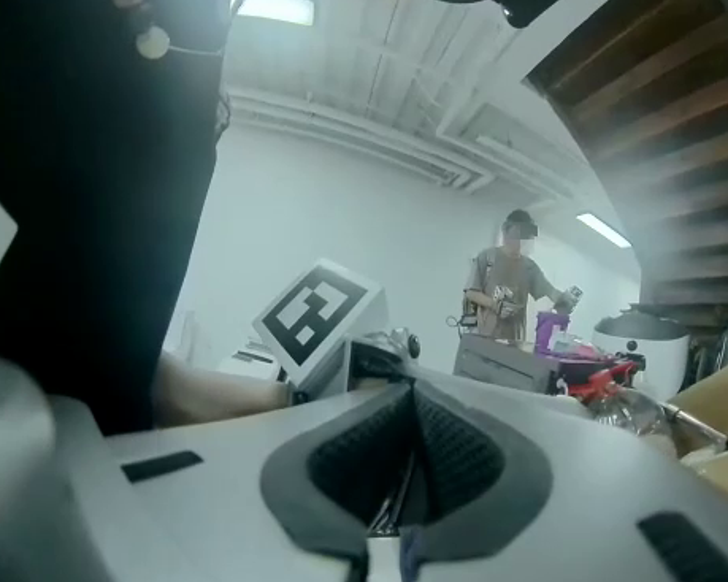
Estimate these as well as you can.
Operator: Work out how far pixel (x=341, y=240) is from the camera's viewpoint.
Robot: 7.3 feet.
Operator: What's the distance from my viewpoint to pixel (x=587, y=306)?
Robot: 7.1 feet.
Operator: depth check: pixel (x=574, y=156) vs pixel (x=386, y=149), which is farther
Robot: Pixel (x=386, y=149).
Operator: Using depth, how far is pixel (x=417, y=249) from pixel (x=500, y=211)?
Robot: 3.6 feet.
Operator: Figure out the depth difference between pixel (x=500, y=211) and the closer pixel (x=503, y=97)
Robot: 4.1 feet.
